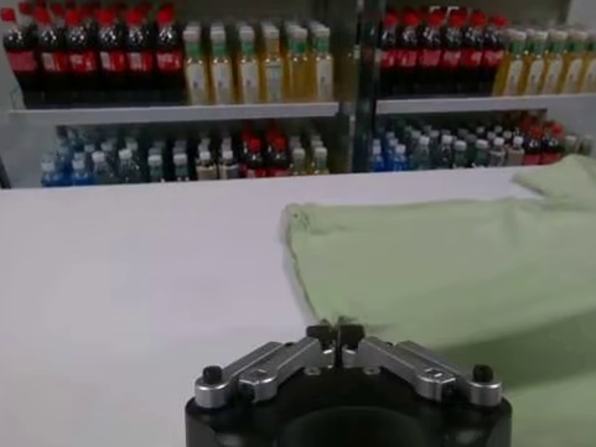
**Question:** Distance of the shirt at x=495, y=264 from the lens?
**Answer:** Somewhere near 38.6 cm.

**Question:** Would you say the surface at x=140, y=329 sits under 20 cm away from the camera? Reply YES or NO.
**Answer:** NO.

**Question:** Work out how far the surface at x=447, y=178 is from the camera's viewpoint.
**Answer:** Approximately 55.4 cm.

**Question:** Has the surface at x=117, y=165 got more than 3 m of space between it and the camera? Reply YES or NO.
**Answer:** NO.

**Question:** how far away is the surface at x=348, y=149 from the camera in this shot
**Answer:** I'd estimate 121.4 cm.

